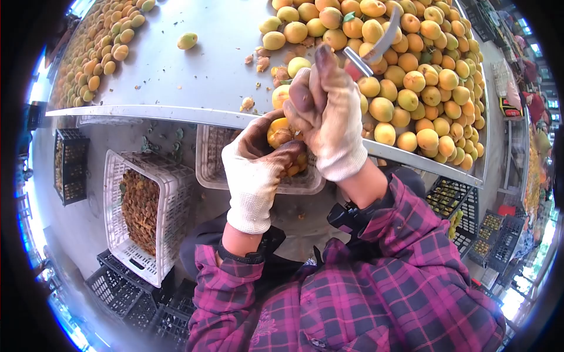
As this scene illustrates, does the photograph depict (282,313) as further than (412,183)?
No

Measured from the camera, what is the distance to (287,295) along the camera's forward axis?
0.24 meters

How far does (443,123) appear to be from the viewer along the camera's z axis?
305 mm

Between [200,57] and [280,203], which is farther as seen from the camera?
[280,203]

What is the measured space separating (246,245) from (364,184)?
0.16m

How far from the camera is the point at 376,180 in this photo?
0.647 ft

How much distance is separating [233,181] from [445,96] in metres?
0.48

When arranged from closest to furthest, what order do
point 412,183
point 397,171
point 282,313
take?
point 282,313, point 412,183, point 397,171

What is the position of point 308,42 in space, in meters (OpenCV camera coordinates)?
(0.034, -0.267, 0.309)

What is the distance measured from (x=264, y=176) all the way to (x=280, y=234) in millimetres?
126

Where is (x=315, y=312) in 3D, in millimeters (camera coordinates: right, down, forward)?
(29, 180, 174)

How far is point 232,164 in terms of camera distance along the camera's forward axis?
203 millimetres

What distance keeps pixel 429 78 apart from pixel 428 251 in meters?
0.34

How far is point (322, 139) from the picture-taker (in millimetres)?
185

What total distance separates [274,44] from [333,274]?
16.95 inches

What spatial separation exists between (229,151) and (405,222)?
0.25 meters

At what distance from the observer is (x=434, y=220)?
199 millimetres

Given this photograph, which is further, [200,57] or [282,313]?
[200,57]

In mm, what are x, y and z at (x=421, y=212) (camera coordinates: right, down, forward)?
(185, 60, 206)

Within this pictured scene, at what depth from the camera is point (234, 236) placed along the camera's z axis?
20.7 centimetres

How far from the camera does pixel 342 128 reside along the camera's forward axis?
167 mm

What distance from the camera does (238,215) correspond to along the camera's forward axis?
0.662 ft

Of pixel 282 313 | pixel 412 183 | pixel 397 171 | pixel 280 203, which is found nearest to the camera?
pixel 282 313
